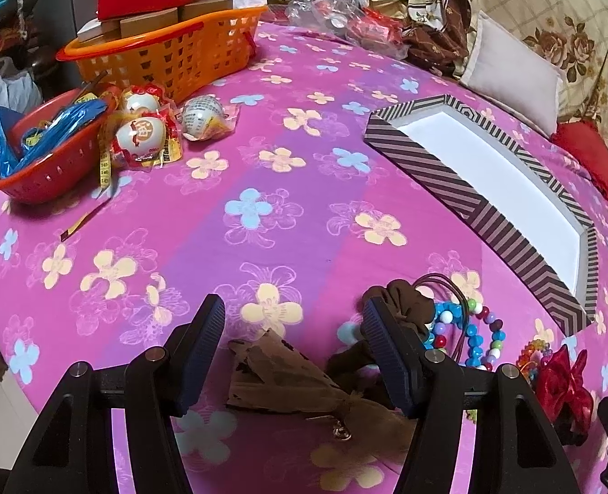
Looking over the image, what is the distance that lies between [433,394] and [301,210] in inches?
7.27

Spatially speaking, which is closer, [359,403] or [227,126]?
[359,403]

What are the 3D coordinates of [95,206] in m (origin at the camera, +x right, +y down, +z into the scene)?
(-0.194, -0.036, 0.202)

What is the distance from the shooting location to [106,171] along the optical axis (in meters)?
0.199

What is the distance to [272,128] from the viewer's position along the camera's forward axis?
0.959 ft

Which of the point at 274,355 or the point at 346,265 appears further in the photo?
the point at 346,265

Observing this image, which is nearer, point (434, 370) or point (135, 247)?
point (434, 370)

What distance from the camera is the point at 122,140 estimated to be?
0.675 ft

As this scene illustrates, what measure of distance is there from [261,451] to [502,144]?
0.485 meters

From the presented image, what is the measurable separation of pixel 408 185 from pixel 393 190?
0.022 meters

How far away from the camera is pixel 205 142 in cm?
26.8

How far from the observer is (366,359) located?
0.150 m

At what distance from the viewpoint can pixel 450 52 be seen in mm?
617

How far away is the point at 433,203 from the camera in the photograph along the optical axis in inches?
10.03

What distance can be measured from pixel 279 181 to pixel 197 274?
11.3 centimetres

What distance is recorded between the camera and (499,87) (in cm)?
62.2

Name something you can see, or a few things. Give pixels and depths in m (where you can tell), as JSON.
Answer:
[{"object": "orange basket", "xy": [171, 49], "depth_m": 0.234}, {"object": "red bowl", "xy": [41, 166]}, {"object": "beaded bracelets", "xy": [477, 332]}, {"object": "red bow", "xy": [566, 384]}, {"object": "dark scrunchie", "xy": [405, 301], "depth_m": 0.150}]

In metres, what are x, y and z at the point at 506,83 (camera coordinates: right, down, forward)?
(0.678, -0.523, 0.607)
